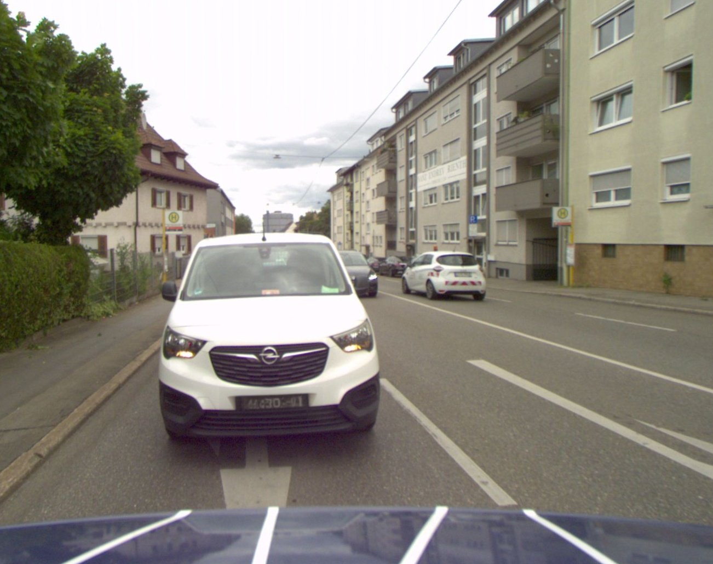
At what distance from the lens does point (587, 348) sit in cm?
906

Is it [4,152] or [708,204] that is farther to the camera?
[708,204]

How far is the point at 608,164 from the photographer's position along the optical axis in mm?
20075

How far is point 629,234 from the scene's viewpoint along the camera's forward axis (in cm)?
1926

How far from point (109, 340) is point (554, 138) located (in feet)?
66.0

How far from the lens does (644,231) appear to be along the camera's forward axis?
61.0ft

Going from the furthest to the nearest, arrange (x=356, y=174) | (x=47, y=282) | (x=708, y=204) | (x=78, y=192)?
(x=356, y=174) > (x=708, y=204) > (x=78, y=192) > (x=47, y=282)

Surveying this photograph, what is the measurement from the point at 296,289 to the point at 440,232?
1278 inches

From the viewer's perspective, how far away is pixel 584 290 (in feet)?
67.8

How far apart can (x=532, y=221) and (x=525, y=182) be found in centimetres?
267

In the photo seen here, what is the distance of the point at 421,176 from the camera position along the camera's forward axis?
40791mm

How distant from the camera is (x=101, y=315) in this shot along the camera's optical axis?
1102 centimetres

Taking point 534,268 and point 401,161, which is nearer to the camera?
point 534,268

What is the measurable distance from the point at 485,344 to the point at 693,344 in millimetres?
3525

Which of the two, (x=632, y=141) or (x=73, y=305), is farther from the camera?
(x=632, y=141)

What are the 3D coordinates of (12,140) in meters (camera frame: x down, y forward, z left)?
(-1.68, 5.24, 4.09)

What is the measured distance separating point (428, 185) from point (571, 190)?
17624 millimetres

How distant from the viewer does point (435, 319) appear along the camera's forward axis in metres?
12.3

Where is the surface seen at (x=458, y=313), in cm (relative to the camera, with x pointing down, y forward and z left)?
(78, 1330, -240)

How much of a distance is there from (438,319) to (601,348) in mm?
3736

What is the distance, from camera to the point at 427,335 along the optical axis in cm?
986

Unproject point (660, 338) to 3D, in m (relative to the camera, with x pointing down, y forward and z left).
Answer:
(1.00, 10.28, -5.38)

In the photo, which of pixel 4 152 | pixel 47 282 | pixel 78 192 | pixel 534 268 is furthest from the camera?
pixel 534 268
